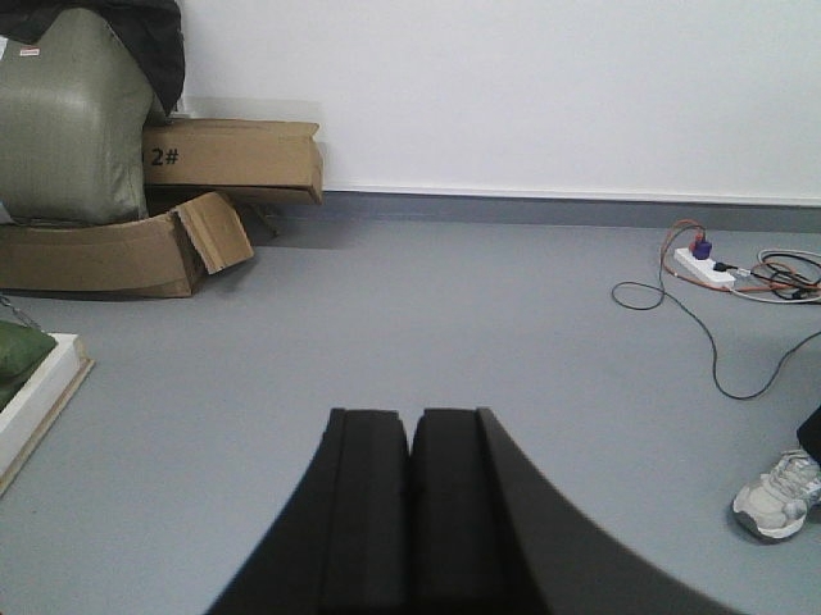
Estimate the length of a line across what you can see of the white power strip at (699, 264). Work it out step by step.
Real span ≈ 21.3 cm
Edges: (678, 248), (729, 287)
Span in the image = sqrt((729 - 678)^2 + (287 - 248)^2) = 64 px
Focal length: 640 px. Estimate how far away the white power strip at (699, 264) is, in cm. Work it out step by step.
Distance from the camera = focal length * real span / span in the image = 640 * 21.3 / 64 = 213.0 cm
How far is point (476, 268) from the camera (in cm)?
202.6
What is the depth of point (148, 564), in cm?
111.9
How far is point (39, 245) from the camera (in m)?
1.698
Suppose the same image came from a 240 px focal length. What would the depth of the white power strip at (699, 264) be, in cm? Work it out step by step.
Distance from the camera = focal length * real span / span in the image = 240 * 21.3 / 64 = 79.9 cm
